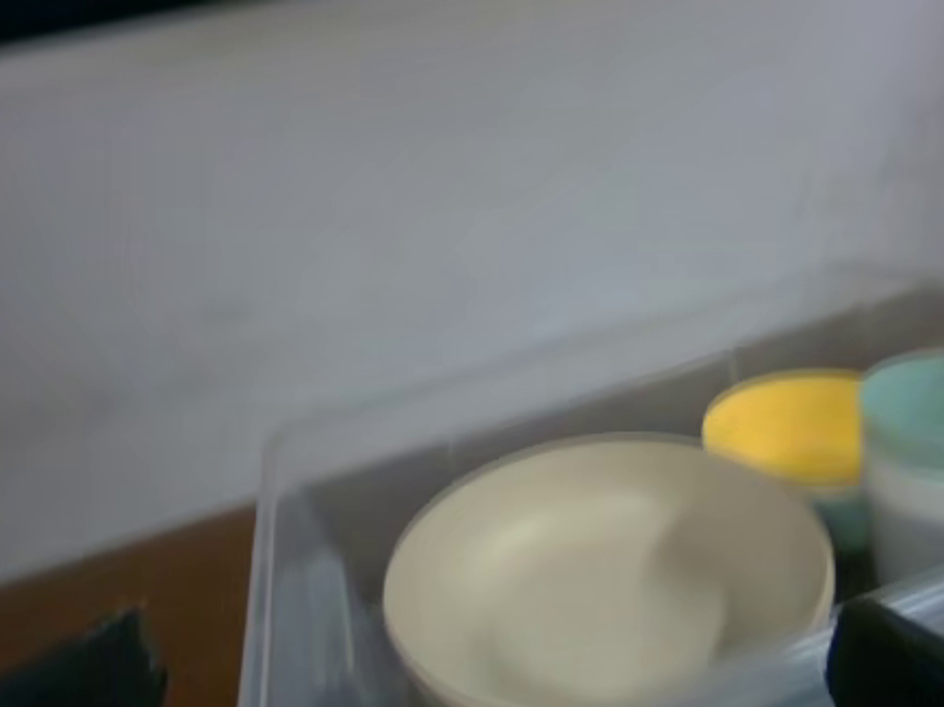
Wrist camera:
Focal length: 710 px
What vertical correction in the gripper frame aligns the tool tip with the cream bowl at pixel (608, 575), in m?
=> 0.185 down
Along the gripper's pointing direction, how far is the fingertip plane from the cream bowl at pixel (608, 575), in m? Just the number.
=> 0.228
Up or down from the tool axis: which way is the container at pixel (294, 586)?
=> down
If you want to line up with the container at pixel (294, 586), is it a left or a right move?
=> left
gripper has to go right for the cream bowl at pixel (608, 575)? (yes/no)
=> Yes
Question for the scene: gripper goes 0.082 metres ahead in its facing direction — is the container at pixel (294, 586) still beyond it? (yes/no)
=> Yes
